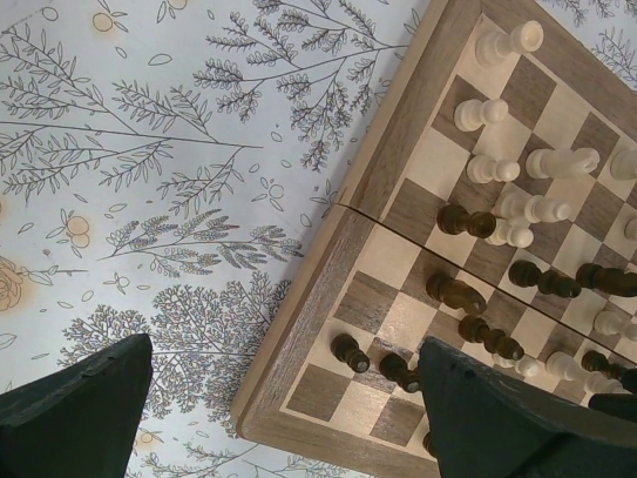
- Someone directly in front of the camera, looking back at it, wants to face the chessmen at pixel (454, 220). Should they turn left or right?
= left
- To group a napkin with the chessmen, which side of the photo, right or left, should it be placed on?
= right
